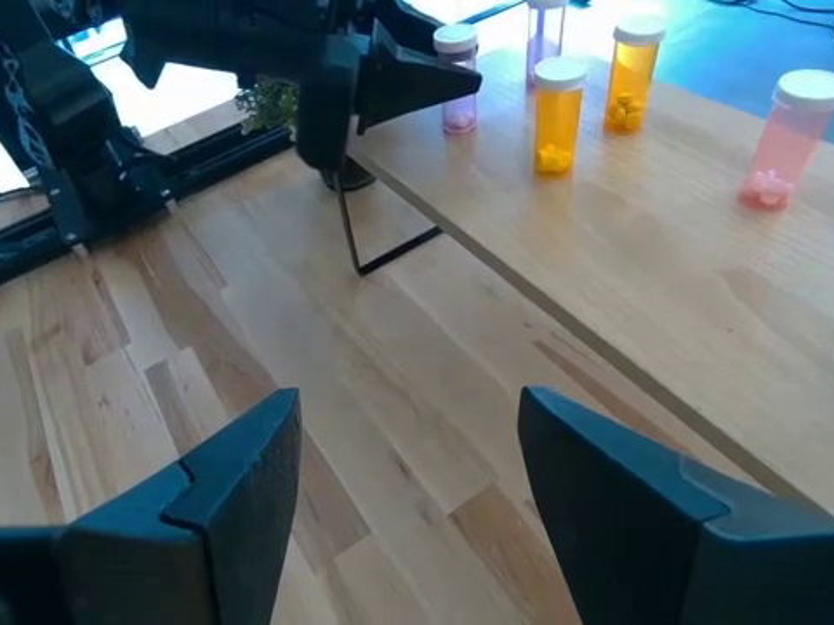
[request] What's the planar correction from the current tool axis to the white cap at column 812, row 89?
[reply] 183 millimeters to the right / 62 millimeters up
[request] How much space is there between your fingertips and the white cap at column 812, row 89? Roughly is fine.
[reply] 254 millimeters
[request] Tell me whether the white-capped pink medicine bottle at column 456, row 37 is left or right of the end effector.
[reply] right
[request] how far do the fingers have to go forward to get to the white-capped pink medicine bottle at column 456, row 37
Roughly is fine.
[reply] 278 millimeters
